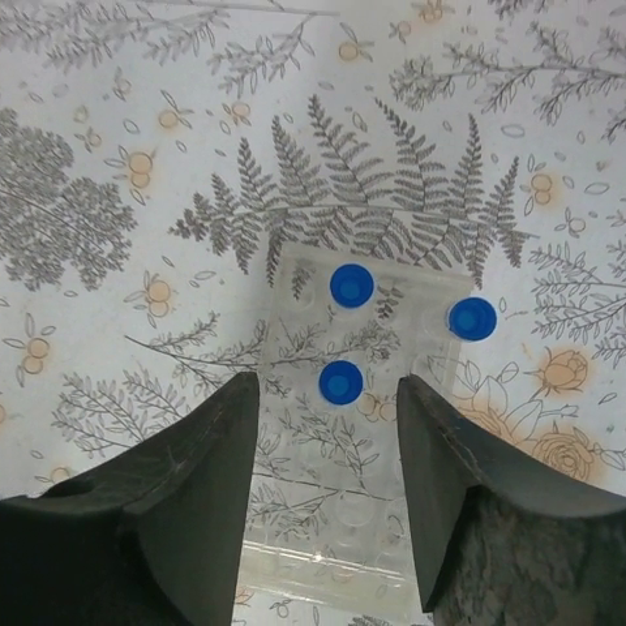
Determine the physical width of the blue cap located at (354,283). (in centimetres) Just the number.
1.3
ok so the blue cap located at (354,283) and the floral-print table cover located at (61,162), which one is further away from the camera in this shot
floral-print table cover
